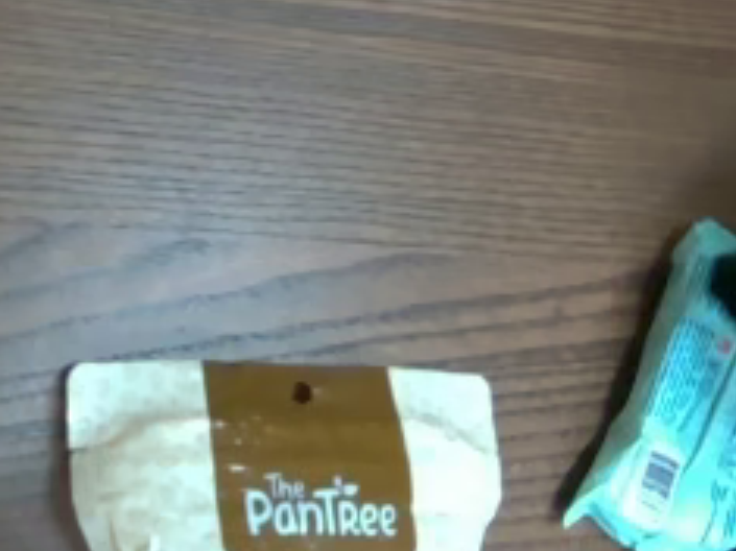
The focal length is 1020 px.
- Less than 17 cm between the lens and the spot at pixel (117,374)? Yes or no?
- No.
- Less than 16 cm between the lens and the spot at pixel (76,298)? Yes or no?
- No.
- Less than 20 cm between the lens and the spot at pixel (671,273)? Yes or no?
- No.
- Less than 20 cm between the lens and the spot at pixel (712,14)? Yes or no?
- No.
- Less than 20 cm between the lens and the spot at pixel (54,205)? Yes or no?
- No.
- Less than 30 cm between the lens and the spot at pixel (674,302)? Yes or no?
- No.
